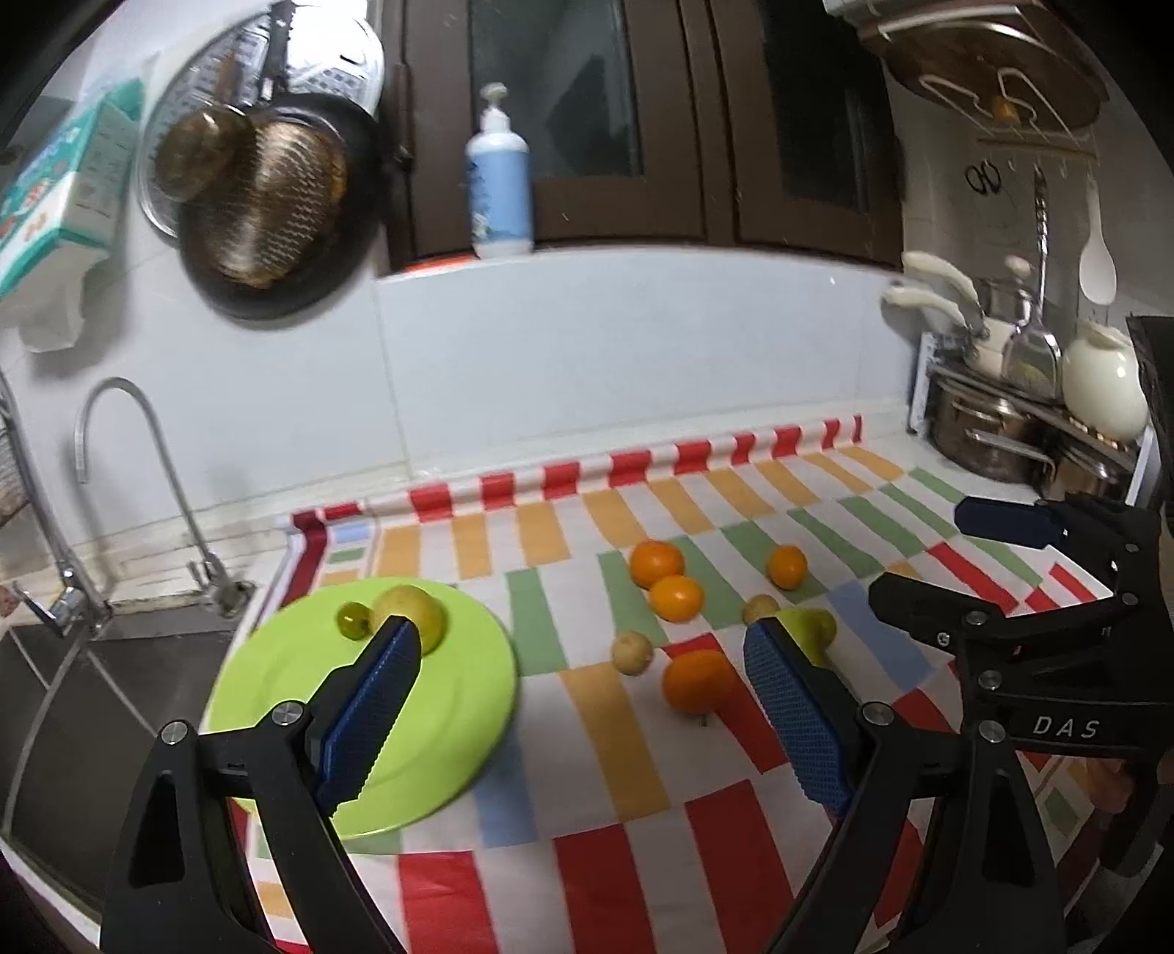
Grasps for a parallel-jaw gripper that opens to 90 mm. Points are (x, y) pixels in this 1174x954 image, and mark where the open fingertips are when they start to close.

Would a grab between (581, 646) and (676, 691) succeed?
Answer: No

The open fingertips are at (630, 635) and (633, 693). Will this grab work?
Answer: Yes

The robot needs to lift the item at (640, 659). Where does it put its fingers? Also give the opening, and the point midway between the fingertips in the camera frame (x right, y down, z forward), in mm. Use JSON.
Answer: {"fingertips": [[608, 696], [655, 635]], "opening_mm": 58, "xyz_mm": [32, 103, 267]}

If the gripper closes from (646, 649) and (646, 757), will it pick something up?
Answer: No

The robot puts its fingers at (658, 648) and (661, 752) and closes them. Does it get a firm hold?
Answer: No

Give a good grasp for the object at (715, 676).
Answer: [[685, 648], [697, 754]]

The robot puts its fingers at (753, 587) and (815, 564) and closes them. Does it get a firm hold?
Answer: Yes

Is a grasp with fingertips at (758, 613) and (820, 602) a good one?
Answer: No

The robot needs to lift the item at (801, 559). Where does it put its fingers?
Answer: [[753, 569], [817, 583]]

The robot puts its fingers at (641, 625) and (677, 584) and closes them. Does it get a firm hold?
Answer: No

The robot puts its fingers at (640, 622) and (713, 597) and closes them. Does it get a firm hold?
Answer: Yes

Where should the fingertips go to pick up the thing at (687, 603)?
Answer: [[640, 605], [710, 608]]

